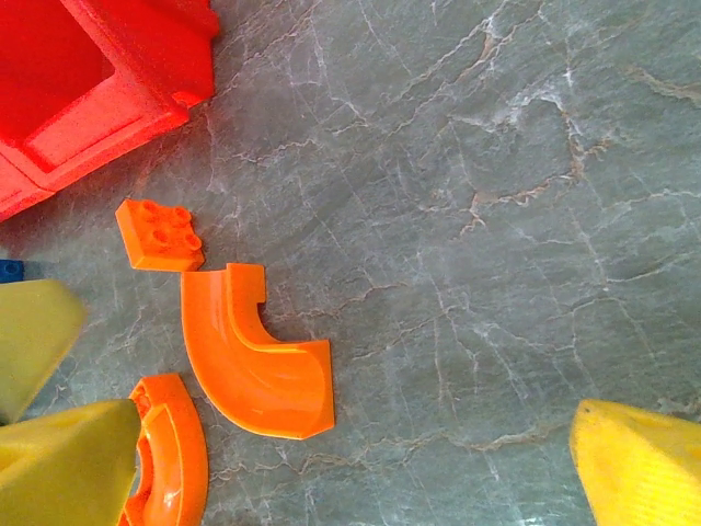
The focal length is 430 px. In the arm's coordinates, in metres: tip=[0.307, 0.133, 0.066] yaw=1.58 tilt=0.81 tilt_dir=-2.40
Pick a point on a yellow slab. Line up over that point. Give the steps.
Yellow slab: pixel (42, 317)
Going straight down, the gripper lands at: (448, 387)
Gap right in the image ≈ -0.081 m
Gap up in the image ≈ 0.022 m
Image right, in the arm's axes = (cos(yaw), sin(yaw)) = (cos(1.58), sin(1.58)) = (-0.009, 1.000)
Image up, in the arm's axes = (-sin(yaw), cos(yaw)) = (-1.000, -0.009)
Move = gap right × image right + gap up × image up = -0.081 × (-0.009, 1.000) + 0.022 × (-1.000, -0.009) = (-0.021, -0.081) m
Target = tip + move = (0.307, 0.133) + (-0.021, -0.081) = (0.286, 0.052) m
Length of the move = √((-0.021)² + (-0.081)²) = 0.084 m
Lined up already (within 0.02 m)? 0.084 ≥ 0.02, so no
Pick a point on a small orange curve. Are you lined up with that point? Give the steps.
Small orange curve: pixel (169, 498)
Going straight down, the gripper lands at: (448, 387)
Gap right in the image ≈ -0.126 m
Gap up in the image ≈ -0.059 m
Image right, in the arm's axes = (cos(yaw), sin(yaw)) = (cos(1.58), sin(1.58)) = (-0.009, 1.000)
Image up, in the arm's axes = (-sin(yaw), cos(yaw)) = (-1.000, -0.009)
Move = gap right × image right + gap up × image up = -0.126 × (-0.009, 1.000) + (-0.059) × (-1.000, -0.009) = (0.060, -0.125) m
Target = tip + move = (0.307, 0.133) + (0.060, -0.125) = (0.367, 0.008) m
Length of the move = √(0.060² + (-0.125)²) = 0.139 m
Lined up (within 0.02 m)? 0.139 ≥ 0.02, so no
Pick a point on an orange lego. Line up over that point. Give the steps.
Orange lego: pixel (271, 386)
Going straight down, the gripper lands at: (448, 387)
Gap right in the image ≈ -0.064 m
Gap up in the image ≈ -0.004 m
Image right, in the arm's axes = (cos(yaw), sin(yaw)) = (cos(1.58), sin(1.58)) = (-0.009, 1.000)
Image up, in the arm's axes = (-sin(yaw), cos(yaw)) = (-1.000, -0.009)
Move = gap right × image right + gap up × image up = -0.064 × (-0.009, 1.000) + (-0.004) × (-1.000, -0.009) = (0.005, -0.064) m
Target = tip + move = (0.307, 0.133) + (0.005, -0.064) = (0.312, 0.069) m
Length of the move = √(0.005² + (-0.064)²) = 0.064 m
Lined up already (within 0.02 m)? 0.064 ≥ 0.02, so no
